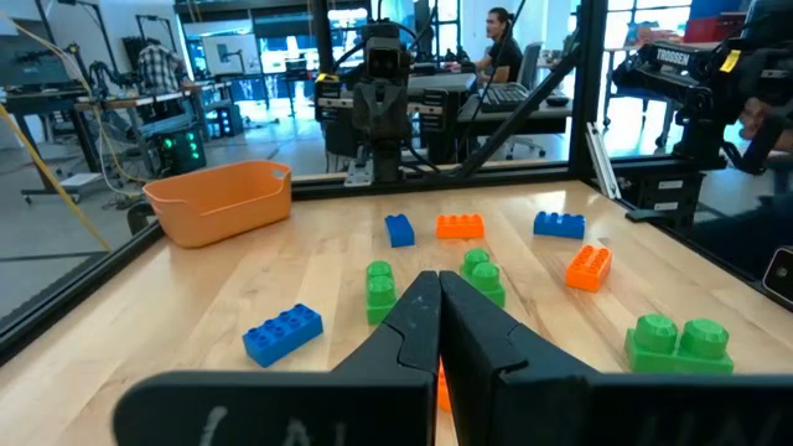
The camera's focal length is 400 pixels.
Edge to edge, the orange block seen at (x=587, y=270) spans 0.039 metres.
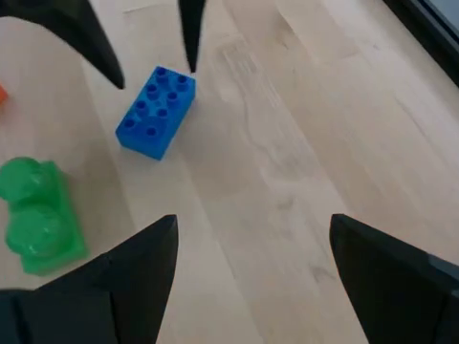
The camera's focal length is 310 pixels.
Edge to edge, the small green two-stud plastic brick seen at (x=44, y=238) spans 0.035 metres.
